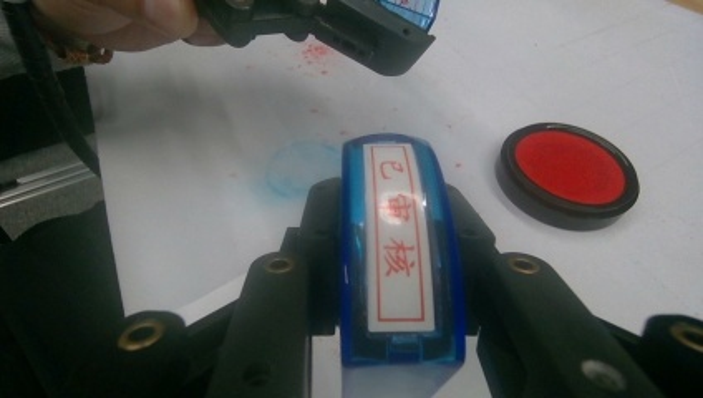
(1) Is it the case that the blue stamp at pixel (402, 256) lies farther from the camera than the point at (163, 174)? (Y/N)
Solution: N
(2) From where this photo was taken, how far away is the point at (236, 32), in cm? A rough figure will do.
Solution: roughly 12 cm
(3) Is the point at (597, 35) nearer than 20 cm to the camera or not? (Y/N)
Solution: N
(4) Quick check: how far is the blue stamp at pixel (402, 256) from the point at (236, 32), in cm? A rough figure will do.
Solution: roughly 10 cm
